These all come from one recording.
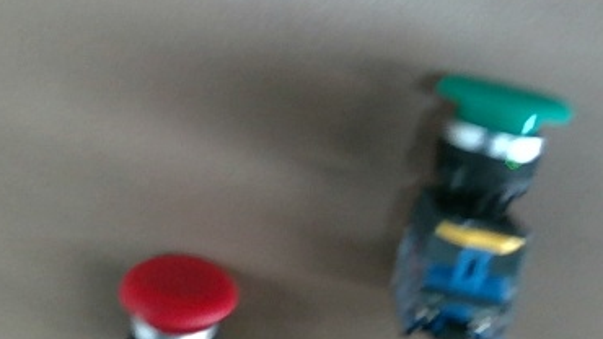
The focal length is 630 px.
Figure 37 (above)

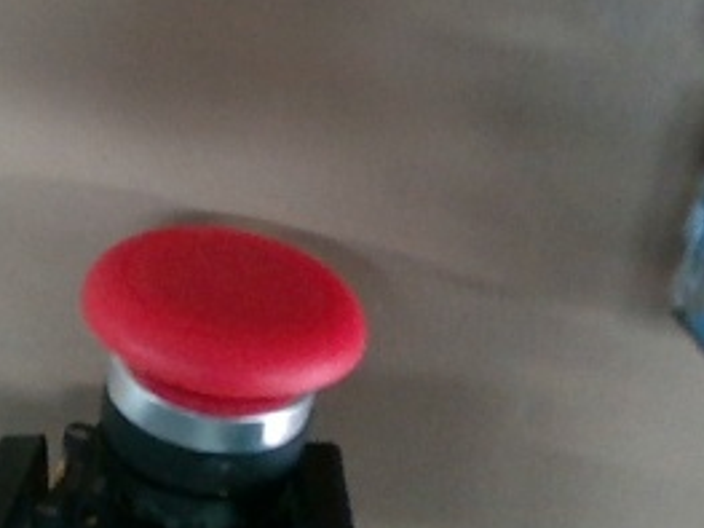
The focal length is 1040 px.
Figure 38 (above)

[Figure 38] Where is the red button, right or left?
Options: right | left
left
